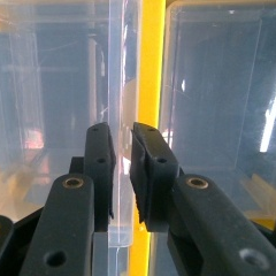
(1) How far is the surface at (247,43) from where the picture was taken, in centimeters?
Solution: 19.5
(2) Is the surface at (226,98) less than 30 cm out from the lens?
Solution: Yes.
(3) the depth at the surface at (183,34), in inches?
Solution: 7.6
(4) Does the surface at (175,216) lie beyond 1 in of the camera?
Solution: Yes.
